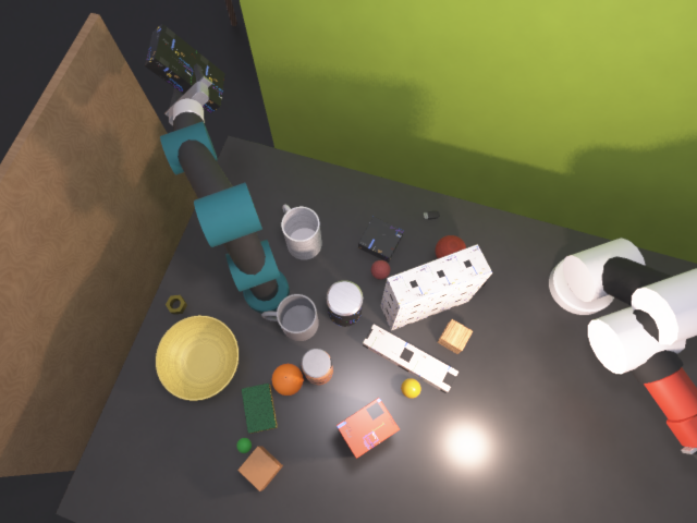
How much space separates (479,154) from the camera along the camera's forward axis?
1.446 meters

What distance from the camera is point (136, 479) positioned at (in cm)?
103.5

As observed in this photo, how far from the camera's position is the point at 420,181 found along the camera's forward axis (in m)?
1.674

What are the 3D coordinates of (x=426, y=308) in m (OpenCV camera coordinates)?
(0.154, 0.095, 1.060)

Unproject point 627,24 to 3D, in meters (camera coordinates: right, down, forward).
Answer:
(0.487, -0.416, 0.961)

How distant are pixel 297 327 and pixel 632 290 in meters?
0.637

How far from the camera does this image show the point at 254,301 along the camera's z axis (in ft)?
3.697

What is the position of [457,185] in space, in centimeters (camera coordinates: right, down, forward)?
(33.2, -23.1, 163.1)

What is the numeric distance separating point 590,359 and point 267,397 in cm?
67.5

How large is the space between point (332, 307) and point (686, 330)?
58.4 centimetres

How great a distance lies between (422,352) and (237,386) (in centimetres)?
39.5

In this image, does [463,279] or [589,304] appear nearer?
[463,279]

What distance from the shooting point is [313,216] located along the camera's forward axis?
3.714 ft

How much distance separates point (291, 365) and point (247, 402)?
0.119 m

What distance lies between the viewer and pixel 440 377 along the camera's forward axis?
1076mm

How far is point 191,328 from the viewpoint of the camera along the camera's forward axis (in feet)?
3.657

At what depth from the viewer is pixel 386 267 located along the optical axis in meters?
1.149

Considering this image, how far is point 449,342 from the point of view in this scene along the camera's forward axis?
108.8 cm

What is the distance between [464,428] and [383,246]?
0.413 meters
